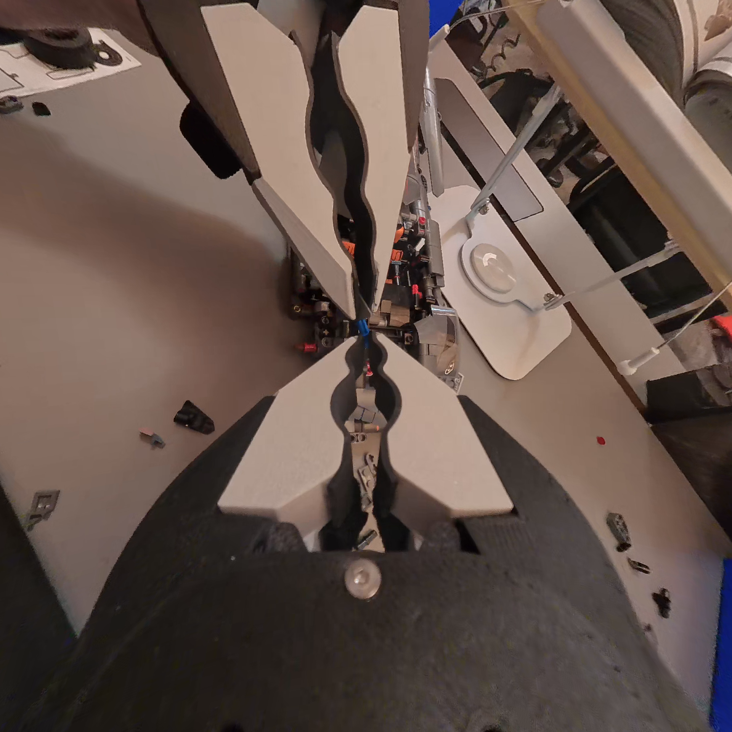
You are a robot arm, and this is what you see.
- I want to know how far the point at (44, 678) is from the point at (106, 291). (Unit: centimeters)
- About 18.9 cm
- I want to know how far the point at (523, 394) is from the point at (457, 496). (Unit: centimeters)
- About 28.0 cm
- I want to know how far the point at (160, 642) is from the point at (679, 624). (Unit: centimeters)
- About 44.9 cm
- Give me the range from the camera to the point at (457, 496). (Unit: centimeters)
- About 6.6 cm
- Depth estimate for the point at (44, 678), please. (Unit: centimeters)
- About 12.3 cm
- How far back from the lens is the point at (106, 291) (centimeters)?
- About 19.2 cm
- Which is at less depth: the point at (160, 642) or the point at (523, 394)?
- The point at (160, 642)
